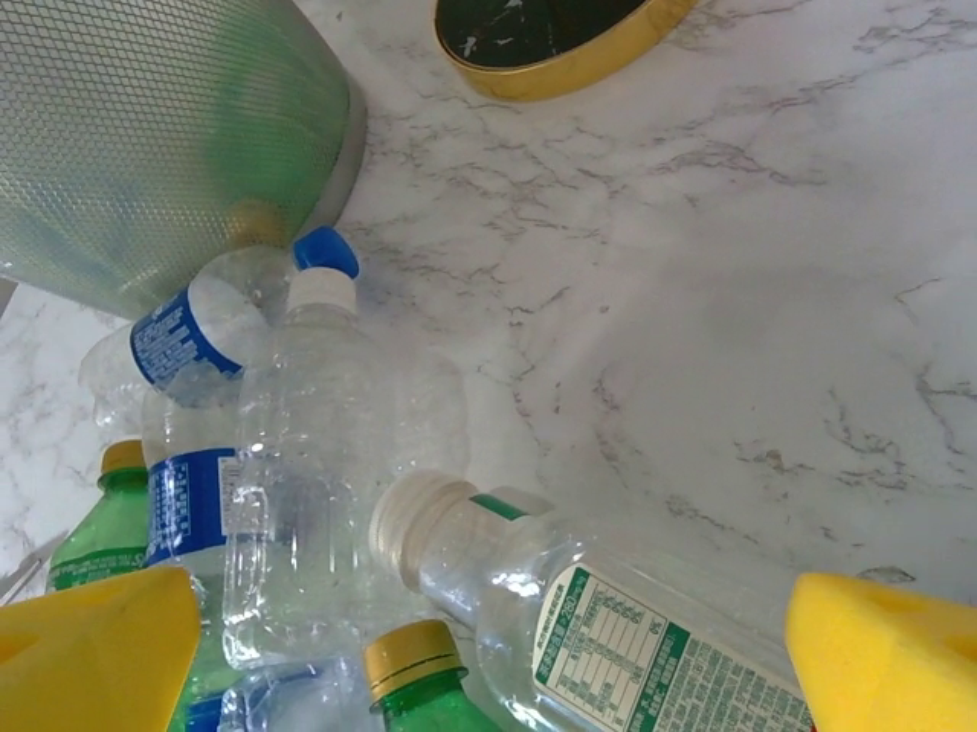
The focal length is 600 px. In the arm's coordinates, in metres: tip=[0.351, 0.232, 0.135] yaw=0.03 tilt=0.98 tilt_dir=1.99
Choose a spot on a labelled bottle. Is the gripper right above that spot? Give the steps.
Labelled bottle: pixel (596, 641)
Where the gripper would land: (616, 621)
Offset right in the image ≈ -0.005 m
Offset up in the image ≈ -0.004 m
Image right, in the arm's axes = (cos(yaw), sin(yaw)) = (cos(0.03), sin(0.03)) = (1.000, 0.030)
Image up, in the arm's axes = (-sin(yaw), cos(yaw)) = (-0.030, 1.000)
Move = offset right · image right + offset up · image up = -0.005 · (1.000, 0.030) + (-0.004) · (-0.030, 1.000) = (-0.005, -0.004) m
Target = tip + move = (0.351, 0.232) + (-0.005, -0.004) = (0.346, 0.228) m
Distance to move = √((-0.005)² + (-0.004)²) = 0.006 m
Lined up (within 0.02 m)? 0.006 < 0.02, so yes
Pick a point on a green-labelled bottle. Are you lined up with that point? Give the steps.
Green-labelled bottle: pixel (415, 671)
Where the gripper would land: (616, 621)
Offset right in the image ≈ -0.070 m
Offset up in the image ≈ -0.012 m
Image right, in the arm's axes = (cos(yaw), sin(yaw)) = (cos(0.03), sin(0.03)) = (1.000, 0.030)
Image up, in the arm's axes = (-sin(yaw), cos(yaw)) = (-0.030, 1.000)
Move = offset right · image right + offset up · image up = -0.070 · (1.000, 0.030) + (-0.012) · (-0.030, 1.000) = (-0.070, -0.014) m
Target = tip + move = (0.351, 0.232) + (-0.070, -0.014) = (0.281, 0.218) m
Distance to move = √((-0.070)² + (-0.014)²) = 0.071 m
Lined up (within 0.02 m)? 0.071 ≥ 0.02, so no
